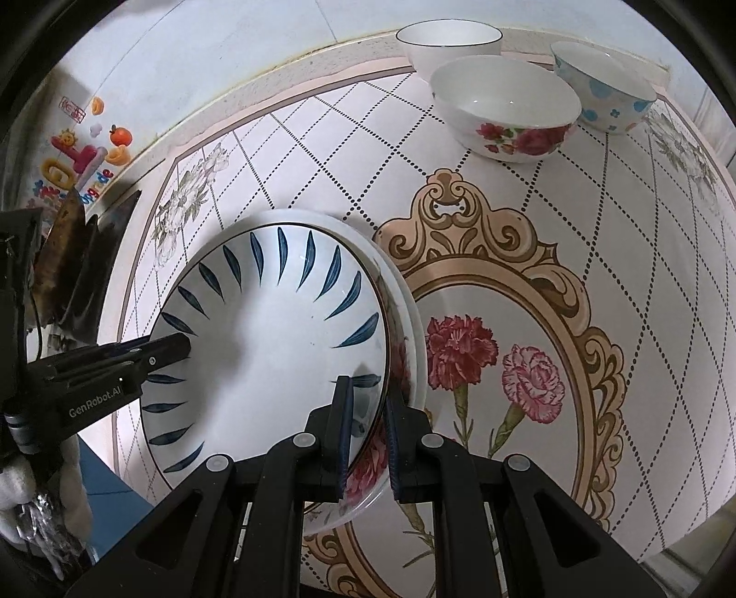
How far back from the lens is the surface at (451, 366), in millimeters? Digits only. 153
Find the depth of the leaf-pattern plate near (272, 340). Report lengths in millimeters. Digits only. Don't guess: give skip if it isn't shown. 165
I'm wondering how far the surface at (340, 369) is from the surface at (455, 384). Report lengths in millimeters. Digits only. 64
